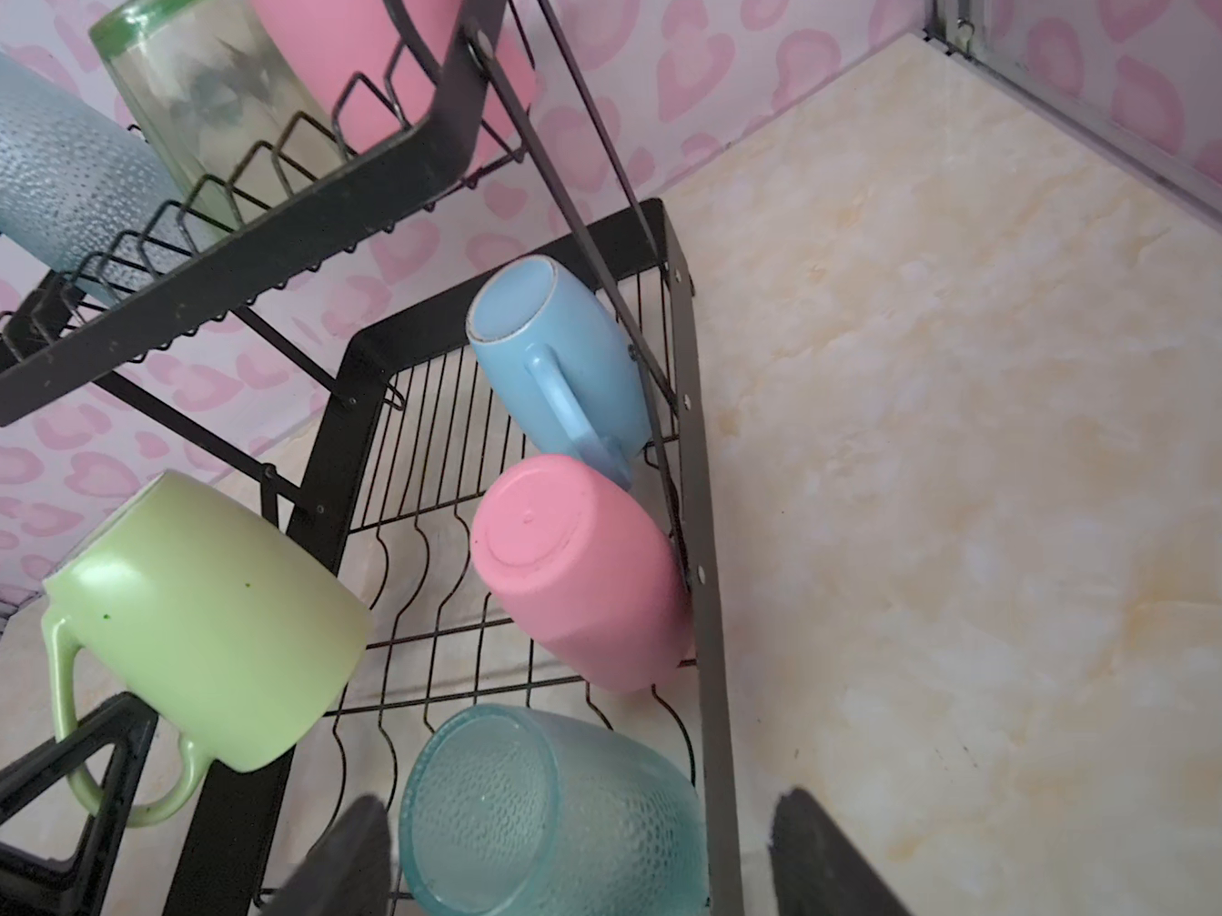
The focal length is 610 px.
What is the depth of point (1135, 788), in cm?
21.9
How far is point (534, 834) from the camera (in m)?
0.17
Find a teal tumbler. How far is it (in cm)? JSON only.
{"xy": [550, 816], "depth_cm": 17.3}
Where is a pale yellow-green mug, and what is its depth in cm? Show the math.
Pixel: (198, 600)
Opposite edges: (79, 548), (283, 752)
Span in pixels = √((283 - 79)² + (752 - 548)²) = 288 px
Actual span ≈ 10.4 cm
Distance from the camera = focal length × actual span / span in pixels = 610 × 10.4 / 288 = 22.0 cm
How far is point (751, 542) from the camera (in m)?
0.33
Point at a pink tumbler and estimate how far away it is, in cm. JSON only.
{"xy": [574, 558], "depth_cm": 22.6}
